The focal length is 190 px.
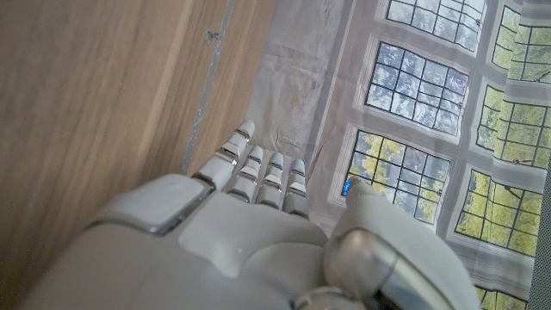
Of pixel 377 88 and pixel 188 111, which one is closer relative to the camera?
pixel 188 111

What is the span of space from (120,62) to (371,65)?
542mm

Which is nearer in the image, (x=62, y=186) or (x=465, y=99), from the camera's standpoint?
(x=62, y=186)

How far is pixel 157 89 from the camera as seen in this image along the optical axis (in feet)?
0.524

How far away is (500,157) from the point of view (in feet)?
1.831

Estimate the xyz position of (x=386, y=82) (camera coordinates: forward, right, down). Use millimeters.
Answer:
(500, 280, -193)

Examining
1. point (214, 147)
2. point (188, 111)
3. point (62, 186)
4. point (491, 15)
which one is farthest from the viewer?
point (491, 15)

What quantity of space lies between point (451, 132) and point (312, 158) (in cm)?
38.0

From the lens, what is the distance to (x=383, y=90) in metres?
0.499

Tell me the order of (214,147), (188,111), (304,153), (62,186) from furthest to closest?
1. (304,153)
2. (214,147)
3. (188,111)
4. (62,186)

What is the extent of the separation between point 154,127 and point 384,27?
1.974ft

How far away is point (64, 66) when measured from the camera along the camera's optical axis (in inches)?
3.65

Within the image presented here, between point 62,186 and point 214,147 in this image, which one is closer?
point 62,186

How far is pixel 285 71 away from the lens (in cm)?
50.7

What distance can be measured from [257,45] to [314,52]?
0.523ft

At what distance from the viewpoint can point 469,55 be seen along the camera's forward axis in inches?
20.68

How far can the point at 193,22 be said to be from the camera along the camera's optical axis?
0.184 metres

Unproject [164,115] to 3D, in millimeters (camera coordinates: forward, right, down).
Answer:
(175, -105, -39)

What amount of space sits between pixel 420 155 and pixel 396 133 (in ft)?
0.273

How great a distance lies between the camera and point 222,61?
0.898 ft

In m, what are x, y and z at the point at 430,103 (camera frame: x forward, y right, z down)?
(0.508, 0.400, -0.143)

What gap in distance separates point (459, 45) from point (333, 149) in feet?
1.451

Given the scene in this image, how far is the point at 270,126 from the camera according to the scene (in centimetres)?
49.8
